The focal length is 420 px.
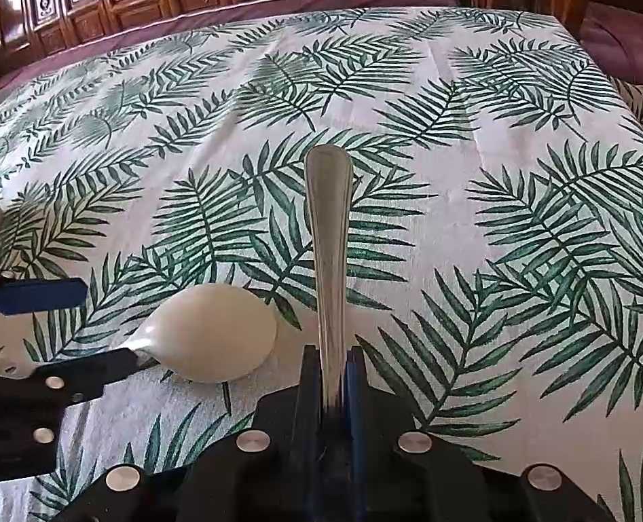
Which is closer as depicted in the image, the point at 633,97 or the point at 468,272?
the point at 468,272

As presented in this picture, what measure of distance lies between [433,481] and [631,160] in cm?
28.8

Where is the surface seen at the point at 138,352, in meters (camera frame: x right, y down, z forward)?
(-0.087, 0.043, 0.182)

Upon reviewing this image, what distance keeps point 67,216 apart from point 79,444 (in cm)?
19.4

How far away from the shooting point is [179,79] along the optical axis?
1.397 feet

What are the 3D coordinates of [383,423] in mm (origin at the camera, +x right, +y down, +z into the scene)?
(14, 37, 89)

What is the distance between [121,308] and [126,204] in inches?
3.80

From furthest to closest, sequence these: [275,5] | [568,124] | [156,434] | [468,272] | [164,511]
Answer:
[275,5]
[568,124]
[468,272]
[156,434]
[164,511]

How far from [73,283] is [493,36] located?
461mm

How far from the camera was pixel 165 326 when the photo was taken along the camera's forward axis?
0.179m

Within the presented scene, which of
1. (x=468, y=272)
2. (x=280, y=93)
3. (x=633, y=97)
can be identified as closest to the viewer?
(x=468, y=272)

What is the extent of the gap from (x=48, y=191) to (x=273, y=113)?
0.223 m

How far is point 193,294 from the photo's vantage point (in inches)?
7.39

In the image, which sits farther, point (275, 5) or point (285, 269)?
point (275, 5)

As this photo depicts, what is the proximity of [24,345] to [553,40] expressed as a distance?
0.574 m

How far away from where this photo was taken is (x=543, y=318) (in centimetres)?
17.6

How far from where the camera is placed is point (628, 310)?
168 millimetres

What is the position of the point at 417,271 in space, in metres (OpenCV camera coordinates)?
(0.048, 0.005, 0.206)

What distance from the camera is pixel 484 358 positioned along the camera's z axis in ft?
0.559

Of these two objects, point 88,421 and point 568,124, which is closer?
point 88,421

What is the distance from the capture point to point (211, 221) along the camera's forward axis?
25.5cm

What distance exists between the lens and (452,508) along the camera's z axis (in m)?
0.060

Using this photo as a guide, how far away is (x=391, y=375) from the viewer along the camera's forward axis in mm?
174
